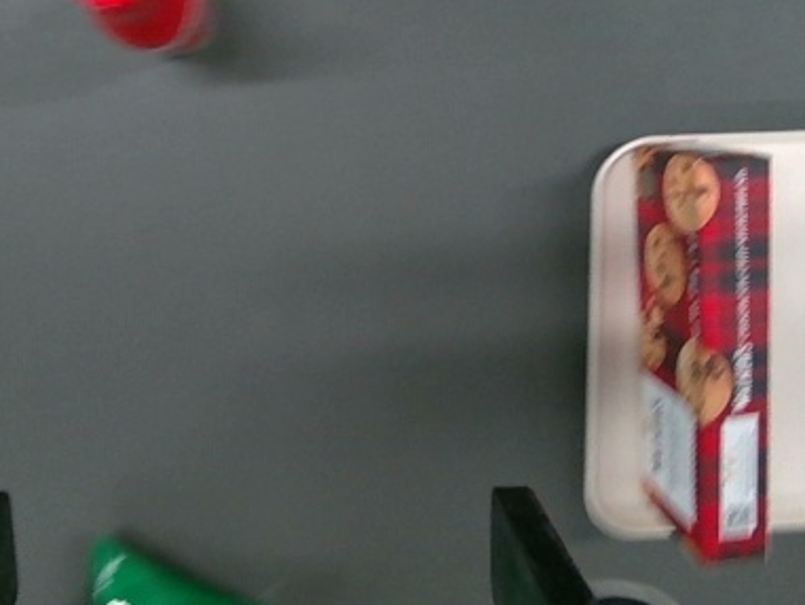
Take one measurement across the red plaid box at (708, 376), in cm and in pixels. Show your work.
True size ≈ 21.0 cm
Edges: (703, 150), (713, 560)
Size in pixels = √((713 − 703)² + (560 − 150)²) = 410 px
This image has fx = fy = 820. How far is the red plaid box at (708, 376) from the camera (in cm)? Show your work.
Depth = focal length × true size / size in pixels = 820 × 21.0 / 410 = 42.0 cm
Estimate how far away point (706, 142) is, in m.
0.50
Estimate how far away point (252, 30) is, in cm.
48.2
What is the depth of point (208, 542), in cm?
53.8
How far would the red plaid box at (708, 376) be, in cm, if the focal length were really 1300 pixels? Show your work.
Depth = focal length × true size / size in pixels = 1300 × 21.0 / 410 = 66.6 cm
